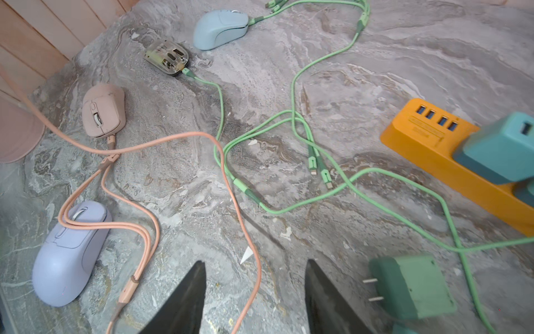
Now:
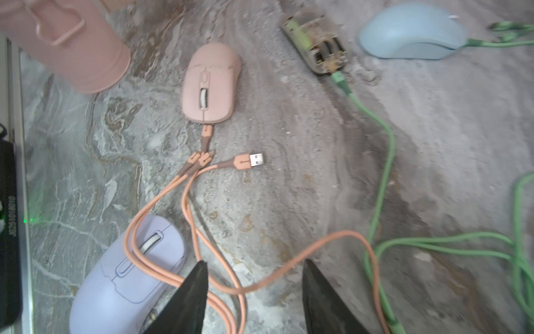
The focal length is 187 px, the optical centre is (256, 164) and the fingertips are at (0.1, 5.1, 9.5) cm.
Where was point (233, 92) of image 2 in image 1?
[120, 108]
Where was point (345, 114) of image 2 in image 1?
[196, 90]
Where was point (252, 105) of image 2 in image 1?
[137, 112]
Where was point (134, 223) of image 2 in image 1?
[64, 208]
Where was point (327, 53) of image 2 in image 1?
[172, 59]
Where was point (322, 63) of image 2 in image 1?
[172, 67]
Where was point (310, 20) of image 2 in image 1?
[158, 46]
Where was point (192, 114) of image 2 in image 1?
[94, 133]
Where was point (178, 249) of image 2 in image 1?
[99, 211]
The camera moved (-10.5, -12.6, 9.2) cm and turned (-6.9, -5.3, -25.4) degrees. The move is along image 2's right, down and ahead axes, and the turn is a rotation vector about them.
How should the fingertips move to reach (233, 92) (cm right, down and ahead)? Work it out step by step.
In image 1: (120, 108)
Lens distortion: small
Without the rotation = (120, 108) rotated by (6.9, 5.3, 25.4) degrees = (178, 36)
Parallax in y = 36 - 92 = -56 px
Pixels from centre = 36 - 164 = -128 px
Depth = (focal length · move down - pixels from centre · move ahead) / parallax = (187 · (-12.6) - (-128) · 9.2) / (-56) = (-2356.2 - (-1177.6)) / (-56) = -1178.6 / (-56) = 21.0 cm
Right of the camera ≈ -2.6 cm
Down from the camera ≈ -7.6 cm
Offset = (right, down, depth) - fingertips = (-2.6, -7.6, 21.0) - (0.1, 5.1, 9.5) = (-2.7, -12.7, 11.5) cm
Would the fingertips close on that exact spot? no
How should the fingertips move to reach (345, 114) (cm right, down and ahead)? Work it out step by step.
In image 1: (196, 90)
Lens distortion: small
Without the rotation = (196, 90) rotated by (6.9, 5.3, 25.4) degrees = (255, 49)
Parallax in x = 255 - 345 = -90 px
Pixels from centre = 255 - 256 = -1 px
Depth = (focal length · move right - pixels from centre · move ahead) / parallax = (187 · (-10.5) - (-1) · 9.2) / (-90) = (-1963.5 - (-9.2)) / (-90) = -1954.3 / (-90) = 21.7 cm
Right of the camera ≈ 10.4 cm
Down from the camera ≈ -5.5 cm
Offset = (right, down, depth) - fingertips = (10.4, -5.5, 21.7) - (0.1, 5.1, 9.5) = (10.3, -10.6, 12.2) cm
Would the fingertips close on that exact spot? no
